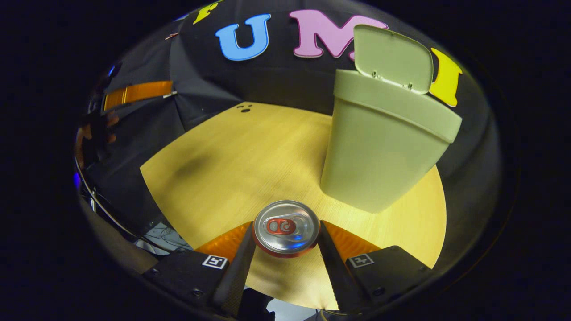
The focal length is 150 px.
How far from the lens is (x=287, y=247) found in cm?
10.2

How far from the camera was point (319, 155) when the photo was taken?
40.8 cm

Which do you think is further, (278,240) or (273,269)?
(273,269)

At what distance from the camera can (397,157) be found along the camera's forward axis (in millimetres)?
153

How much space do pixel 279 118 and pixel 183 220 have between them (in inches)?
22.04

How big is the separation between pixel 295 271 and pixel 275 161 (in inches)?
12.13

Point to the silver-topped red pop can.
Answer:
[286, 227]

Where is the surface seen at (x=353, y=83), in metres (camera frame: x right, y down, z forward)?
(0.079, -0.109, 0.127)

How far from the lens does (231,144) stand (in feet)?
1.546

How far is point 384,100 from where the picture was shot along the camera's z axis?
115mm

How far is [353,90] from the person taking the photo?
5.22 inches

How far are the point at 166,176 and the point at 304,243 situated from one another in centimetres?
48.6

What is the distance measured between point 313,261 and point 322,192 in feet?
0.564

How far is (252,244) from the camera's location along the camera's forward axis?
10.9cm

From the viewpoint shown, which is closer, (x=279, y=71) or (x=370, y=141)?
(x=370, y=141)

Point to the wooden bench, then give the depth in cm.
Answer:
(232, 165), 38.9 cm

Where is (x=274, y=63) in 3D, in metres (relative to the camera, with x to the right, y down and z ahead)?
(-0.047, -0.492, 0.454)

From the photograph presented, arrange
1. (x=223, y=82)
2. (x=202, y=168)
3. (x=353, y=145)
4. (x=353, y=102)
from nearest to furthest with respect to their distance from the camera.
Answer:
(x=353, y=102), (x=353, y=145), (x=202, y=168), (x=223, y=82)

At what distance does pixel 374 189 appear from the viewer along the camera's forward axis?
0.710ft
